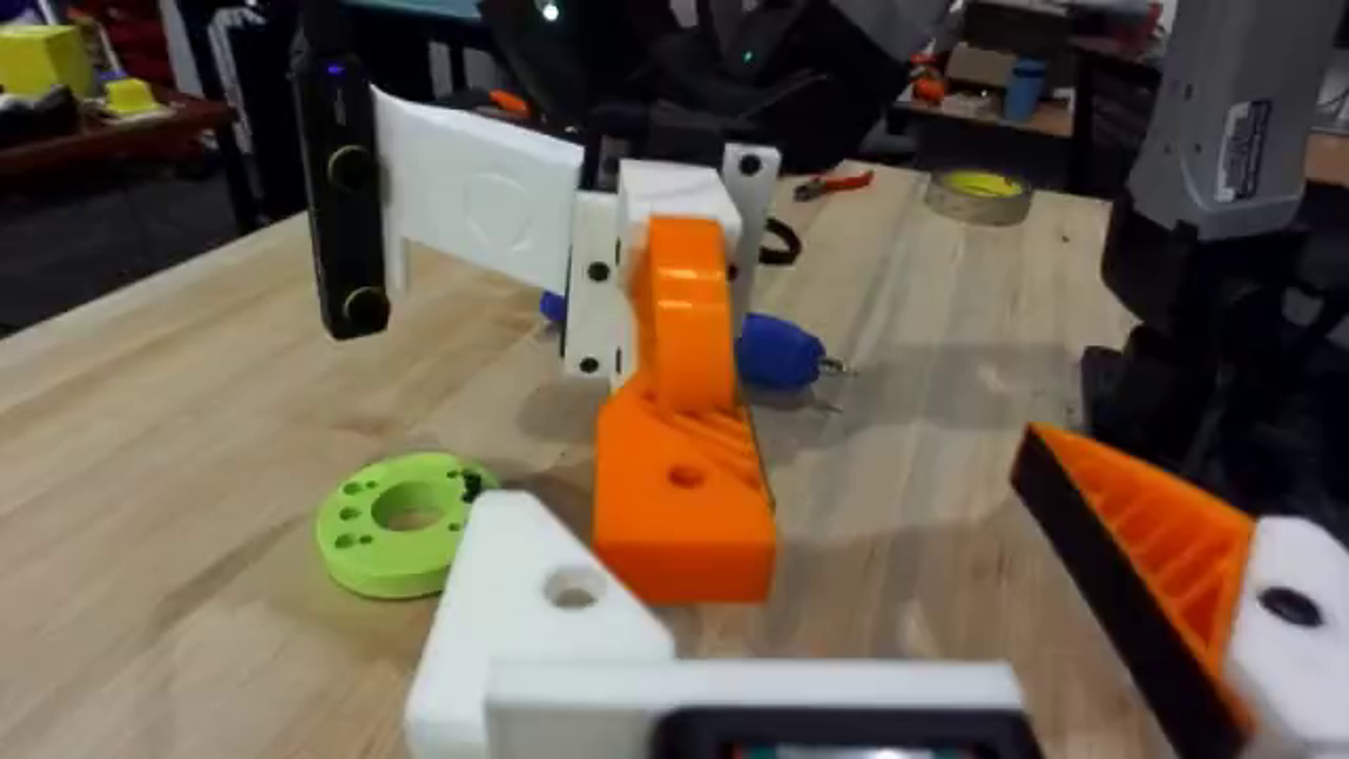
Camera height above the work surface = 281 millimeters
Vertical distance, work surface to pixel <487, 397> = 0 millimeters
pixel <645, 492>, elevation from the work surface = 170 millimeters
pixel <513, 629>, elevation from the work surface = 179 millimeters
